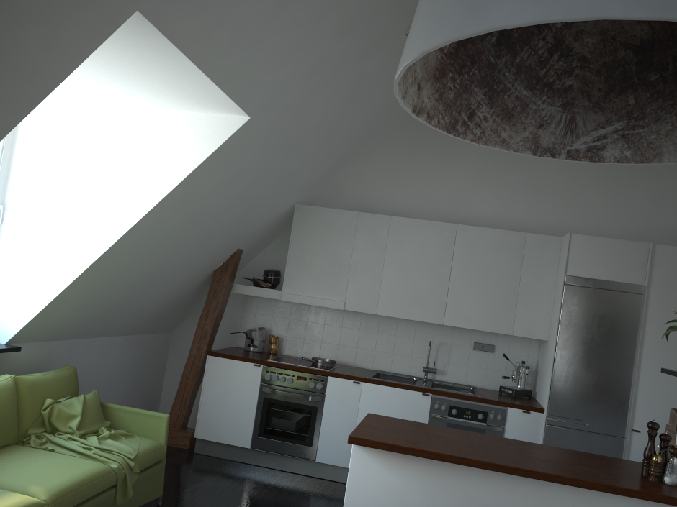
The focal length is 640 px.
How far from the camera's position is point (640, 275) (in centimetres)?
508

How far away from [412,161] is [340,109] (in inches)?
62.1

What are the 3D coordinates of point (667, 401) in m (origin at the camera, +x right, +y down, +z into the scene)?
(2.58, 1.16, 4.97)

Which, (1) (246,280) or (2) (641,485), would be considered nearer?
(2) (641,485)

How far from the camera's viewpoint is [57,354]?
469 cm

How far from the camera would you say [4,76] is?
2.37 meters

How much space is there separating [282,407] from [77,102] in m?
2.93

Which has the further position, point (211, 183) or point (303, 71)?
point (211, 183)

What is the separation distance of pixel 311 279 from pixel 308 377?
0.91 m

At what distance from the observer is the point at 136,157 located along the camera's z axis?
4079mm

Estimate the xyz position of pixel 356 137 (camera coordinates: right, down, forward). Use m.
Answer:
(0.16, -1.02, 5.66)

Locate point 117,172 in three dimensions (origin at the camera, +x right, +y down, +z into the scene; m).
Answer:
(-1.41, -0.51, 4.09)

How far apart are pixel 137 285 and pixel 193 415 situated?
2.09 meters

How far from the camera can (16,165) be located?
13.9ft

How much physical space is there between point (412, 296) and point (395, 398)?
92 cm

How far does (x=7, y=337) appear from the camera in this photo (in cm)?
413

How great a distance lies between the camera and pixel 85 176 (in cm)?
413

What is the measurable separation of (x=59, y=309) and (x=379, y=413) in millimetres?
2650

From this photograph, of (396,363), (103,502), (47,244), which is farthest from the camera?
(396,363)

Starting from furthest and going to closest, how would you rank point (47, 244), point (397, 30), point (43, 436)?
point (397, 30), point (47, 244), point (43, 436)

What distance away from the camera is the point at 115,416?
440cm

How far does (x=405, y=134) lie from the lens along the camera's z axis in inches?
248
